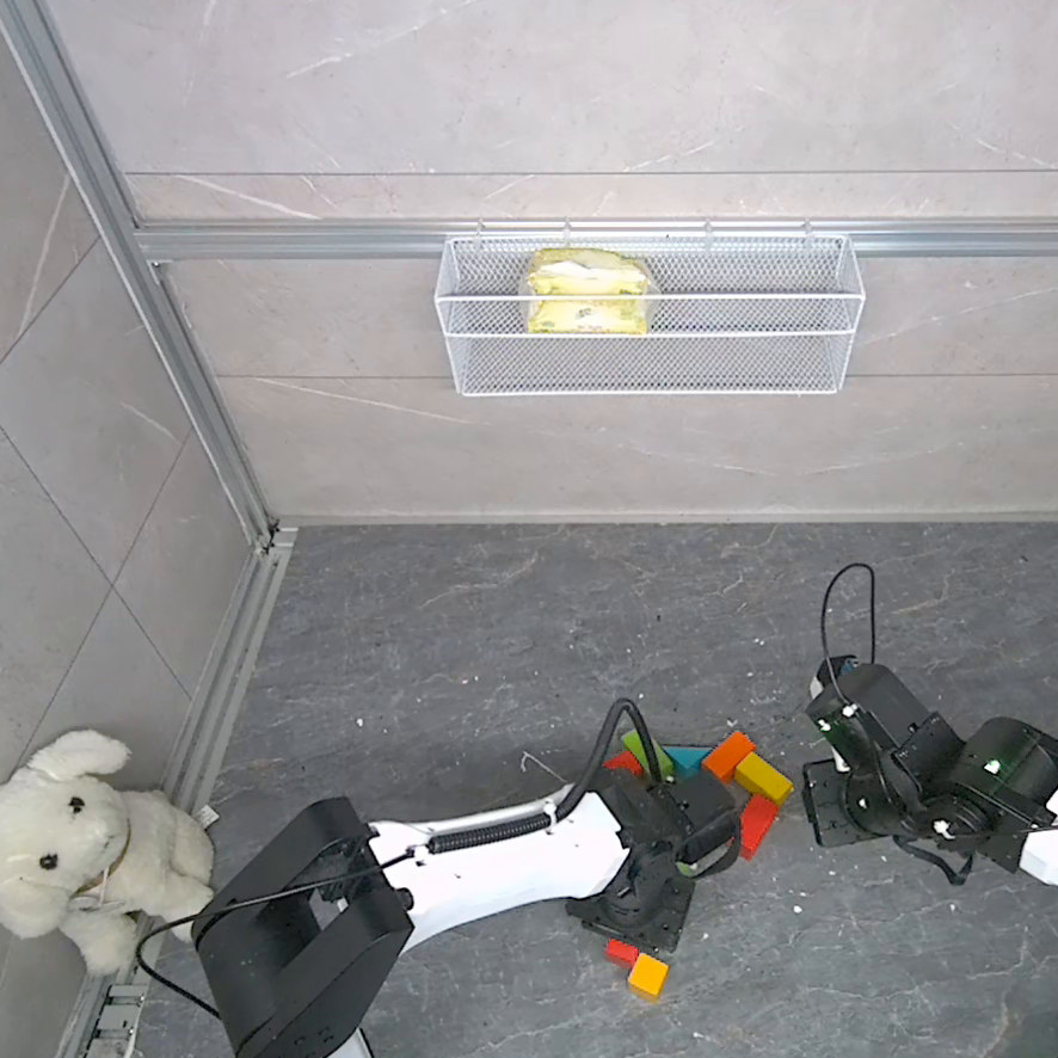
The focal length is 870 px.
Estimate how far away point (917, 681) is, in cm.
106.7
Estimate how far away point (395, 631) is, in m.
1.115
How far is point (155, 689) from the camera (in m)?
1.025
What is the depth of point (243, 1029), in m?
0.445
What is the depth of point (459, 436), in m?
1.154
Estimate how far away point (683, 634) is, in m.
1.114
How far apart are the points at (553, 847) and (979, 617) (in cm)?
77.4
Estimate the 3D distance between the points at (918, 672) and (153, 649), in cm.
91.8
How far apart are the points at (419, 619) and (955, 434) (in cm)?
75.1
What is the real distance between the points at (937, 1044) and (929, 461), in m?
0.724
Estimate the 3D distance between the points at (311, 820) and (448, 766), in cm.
51.9
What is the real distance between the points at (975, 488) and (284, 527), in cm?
99.1
